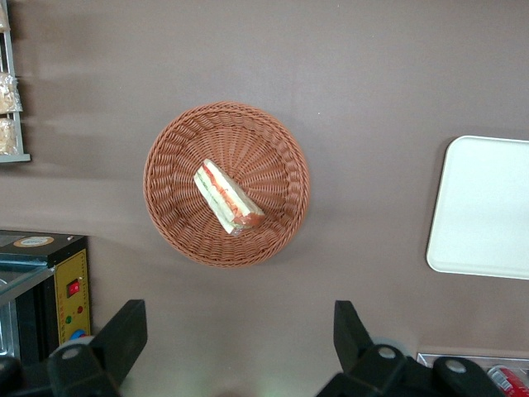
the sandwich offset left or right of the gripper (cm; count right as positive)	-3.7
the sandwich distance along gripper axis (cm)	34.7
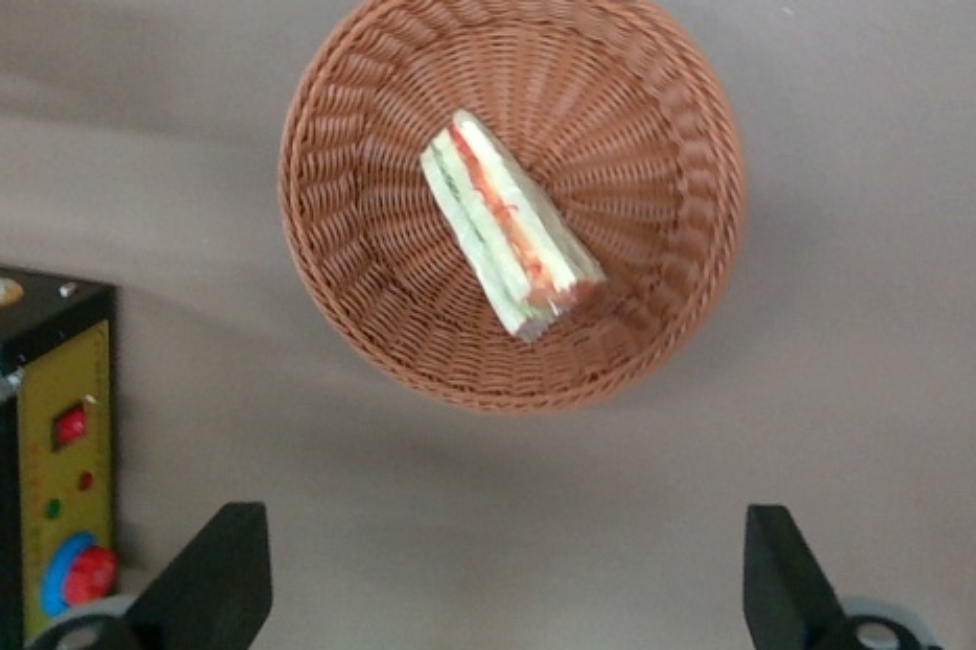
the basket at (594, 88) offset left or right of the gripper (cm; positive means right)	2.8
the sandwich distance along gripper axis (cm)	29.9
